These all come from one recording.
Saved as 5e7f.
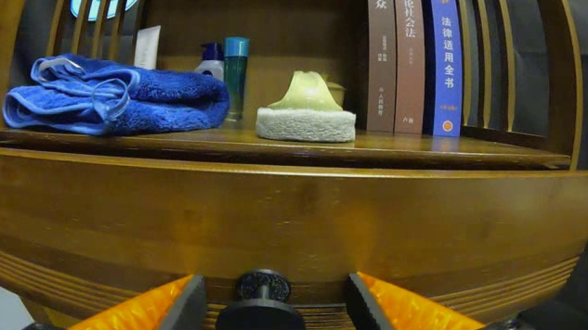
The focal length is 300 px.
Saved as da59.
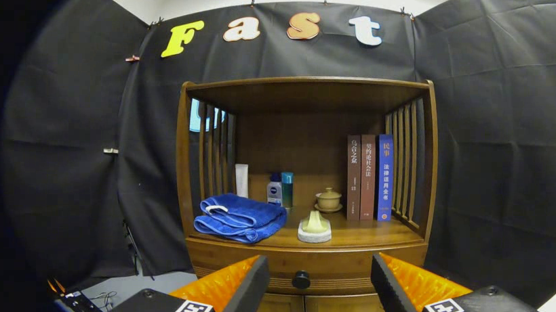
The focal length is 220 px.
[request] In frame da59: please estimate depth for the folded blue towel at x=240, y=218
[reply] ~476 millimetres
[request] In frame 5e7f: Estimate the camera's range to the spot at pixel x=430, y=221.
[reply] ~146 millimetres
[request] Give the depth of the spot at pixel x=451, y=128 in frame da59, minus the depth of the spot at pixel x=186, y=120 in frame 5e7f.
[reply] 573 millimetres
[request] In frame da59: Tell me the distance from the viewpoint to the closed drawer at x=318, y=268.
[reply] ~389 millimetres
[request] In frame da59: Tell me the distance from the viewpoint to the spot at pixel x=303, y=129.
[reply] ~752 millimetres
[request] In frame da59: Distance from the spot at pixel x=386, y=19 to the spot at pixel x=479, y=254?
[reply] ~1699 millimetres
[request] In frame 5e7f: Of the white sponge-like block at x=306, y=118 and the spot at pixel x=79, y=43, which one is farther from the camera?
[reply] the spot at pixel x=79, y=43
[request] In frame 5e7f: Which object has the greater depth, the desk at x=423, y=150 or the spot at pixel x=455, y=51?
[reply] the spot at pixel x=455, y=51
